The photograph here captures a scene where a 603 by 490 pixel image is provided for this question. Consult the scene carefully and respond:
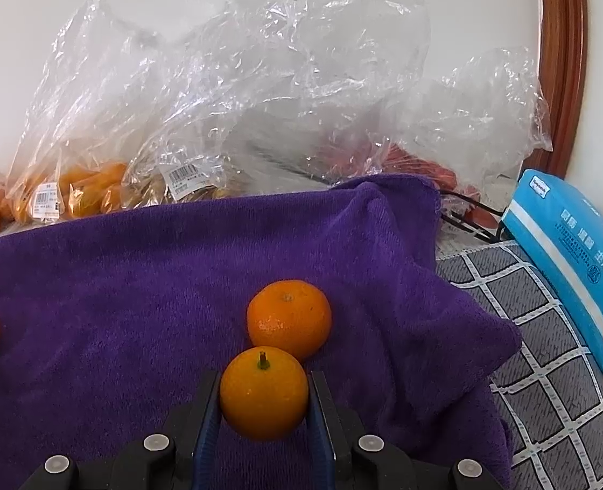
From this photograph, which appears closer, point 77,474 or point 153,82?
point 77,474

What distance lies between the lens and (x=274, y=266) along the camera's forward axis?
0.21m

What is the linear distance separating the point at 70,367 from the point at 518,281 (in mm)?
286

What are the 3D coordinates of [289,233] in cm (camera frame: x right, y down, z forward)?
(-0.8, -0.7, 22.5)

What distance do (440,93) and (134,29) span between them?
12.49 inches

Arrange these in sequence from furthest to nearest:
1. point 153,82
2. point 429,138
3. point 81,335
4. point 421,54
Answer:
point 429,138
point 153,82
point 421,54
point 81,335

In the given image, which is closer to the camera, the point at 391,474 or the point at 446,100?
the point at 391,474

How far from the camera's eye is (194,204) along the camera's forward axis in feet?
0.71

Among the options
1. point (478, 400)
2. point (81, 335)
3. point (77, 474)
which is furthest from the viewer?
point (81, 335)

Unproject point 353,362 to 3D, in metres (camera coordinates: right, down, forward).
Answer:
(0.026, 0.055, 0.150)

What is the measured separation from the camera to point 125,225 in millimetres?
208

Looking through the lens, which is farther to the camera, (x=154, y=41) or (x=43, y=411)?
(x=154, y=41)

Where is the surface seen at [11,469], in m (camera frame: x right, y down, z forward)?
(-0.139, 0.102, 0.084)

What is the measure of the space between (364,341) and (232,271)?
9.3 cm

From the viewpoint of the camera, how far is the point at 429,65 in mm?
346

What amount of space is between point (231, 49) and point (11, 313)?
0.25 metres

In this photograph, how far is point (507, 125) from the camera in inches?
11.56

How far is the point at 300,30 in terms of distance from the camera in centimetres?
19.7

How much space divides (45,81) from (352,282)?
1.094 ft

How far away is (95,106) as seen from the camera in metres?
0.26

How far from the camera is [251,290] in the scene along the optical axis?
190 millimetres

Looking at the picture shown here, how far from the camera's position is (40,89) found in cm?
22.7

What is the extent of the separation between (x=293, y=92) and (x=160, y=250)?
5.77 inches
